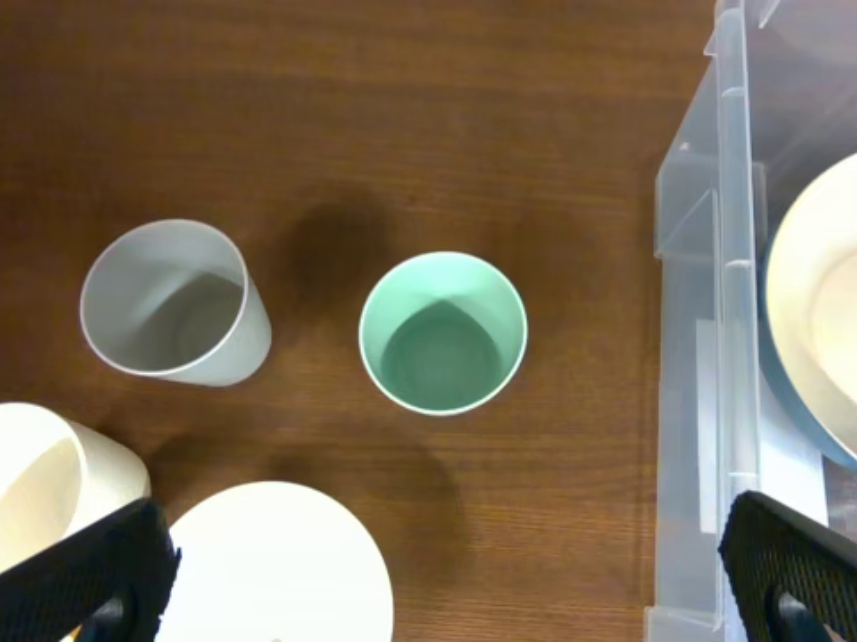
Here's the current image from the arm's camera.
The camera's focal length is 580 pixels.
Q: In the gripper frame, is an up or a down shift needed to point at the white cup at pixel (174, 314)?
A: Go down.
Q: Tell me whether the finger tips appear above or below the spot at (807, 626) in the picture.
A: In the picture, the finger tips are above the spot at (807, 626).
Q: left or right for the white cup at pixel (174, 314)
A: Easy: left.
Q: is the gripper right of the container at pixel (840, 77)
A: No
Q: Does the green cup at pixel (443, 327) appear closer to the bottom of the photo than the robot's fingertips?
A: No.
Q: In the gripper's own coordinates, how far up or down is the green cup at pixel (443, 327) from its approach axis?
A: The gripper should go 8.2 centimeters down.
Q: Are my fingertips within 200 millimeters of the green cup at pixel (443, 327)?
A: No
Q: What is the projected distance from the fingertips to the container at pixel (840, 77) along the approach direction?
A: 25.8 centimeters ahead.
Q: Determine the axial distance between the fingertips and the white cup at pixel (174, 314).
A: I'd say 23.1 centimeters.
